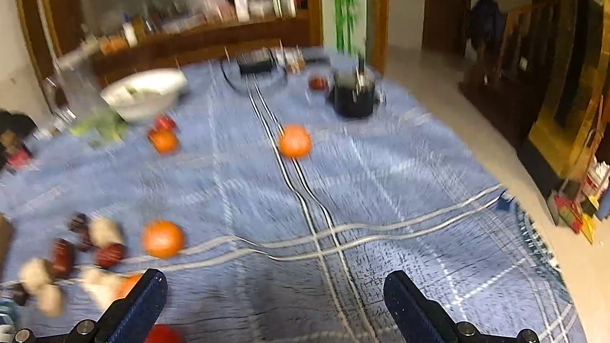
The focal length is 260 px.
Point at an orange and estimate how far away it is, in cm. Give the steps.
Pixel: (294, 144)
Edge pixels: (278, 141), (311, 141)
Size in the image = 311 - 278 = 33 px
Real size ~ 3.5 cm
Distance = focal length * real size / size in the image = 260 * 3.5 / 33 = 27.6 cm
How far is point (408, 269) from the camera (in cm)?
17.5
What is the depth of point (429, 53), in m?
3.26
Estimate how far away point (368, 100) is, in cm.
32.2
